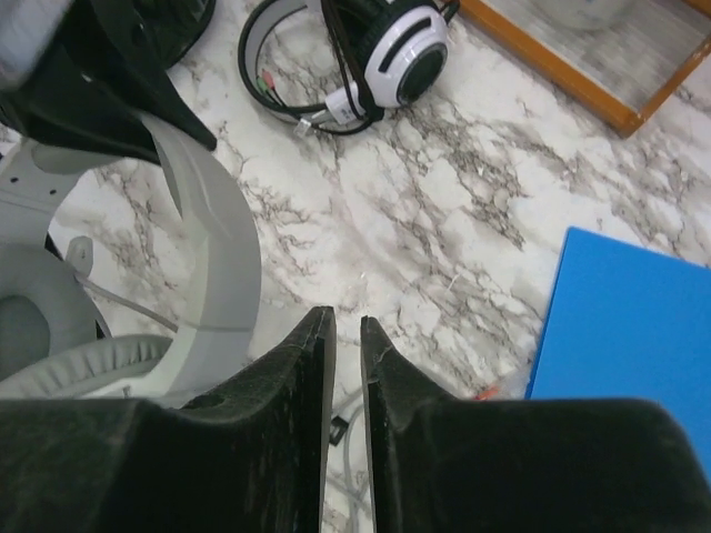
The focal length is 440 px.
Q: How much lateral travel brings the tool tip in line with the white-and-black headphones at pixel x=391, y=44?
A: 3.6cm to the right
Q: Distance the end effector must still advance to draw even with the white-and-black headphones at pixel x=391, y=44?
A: approx. 31.3cm
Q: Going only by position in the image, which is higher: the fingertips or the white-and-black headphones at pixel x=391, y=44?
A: the white-and-black headphones at pixel x=391, y=44
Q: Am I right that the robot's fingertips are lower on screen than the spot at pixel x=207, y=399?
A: no
